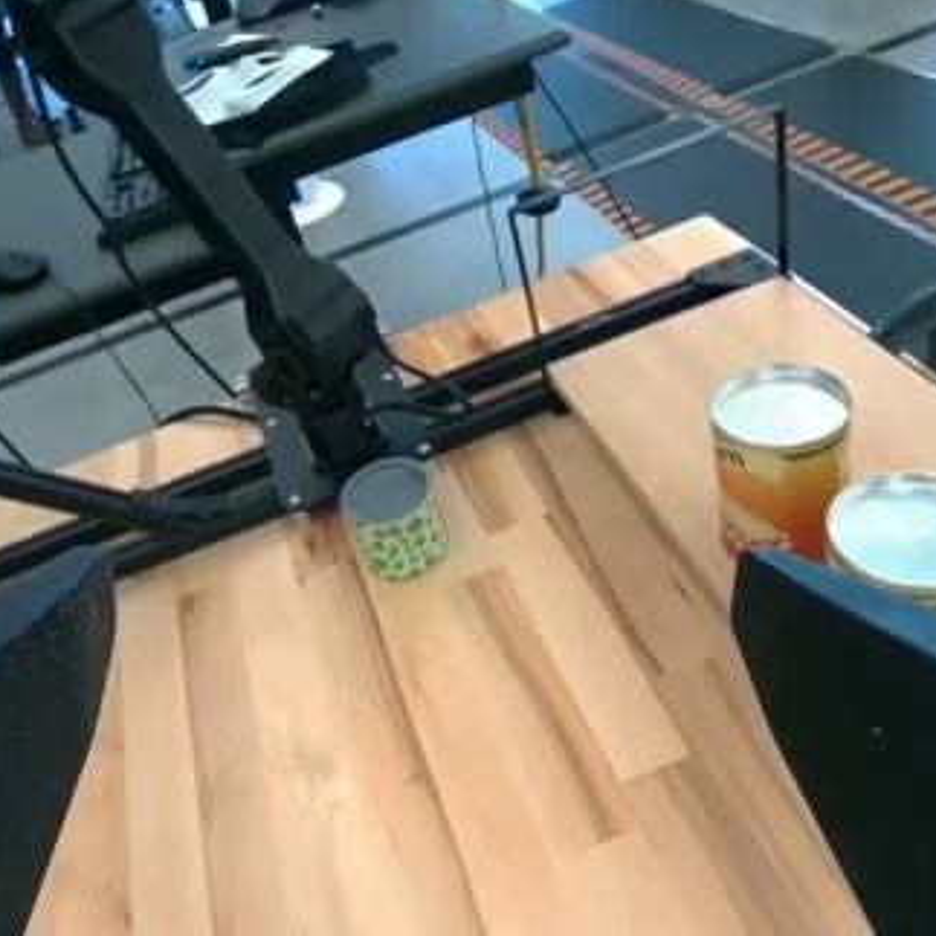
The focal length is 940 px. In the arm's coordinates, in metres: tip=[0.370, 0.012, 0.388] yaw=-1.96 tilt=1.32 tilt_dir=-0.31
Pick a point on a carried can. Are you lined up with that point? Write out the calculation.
Carried can: at (914, 525)
Going straight down, the gripper lands: below the image
Offset right in the image ~ 0.168 m
Offset up in the image ~ 0.225 m
Image right, in the arm's axes = (cos(yaw), sin(yaw)) = (cos(-1.96), sin(-1.96)) = (-0.379, -0.925)
Image up, in the arm's axes = (-sin(yaw), cos(yaw)) = (0.925, -0.379)
Move = offset right * image right + offset up * image up = 0.168 * (-0.379, -0.925) + 0.225 * (0.925, -0.379) = (0.144, -0.241) m
New position = tip + move = (0.370, 0.012) + (0.144, -0.241) = (0.514, -0.229) m
Distance to move = sqrt(0.144**2 + (-0.241)**2) = 0.281 m
Lined up (within 0.02 m)? 0.281 >= 0.02, so no
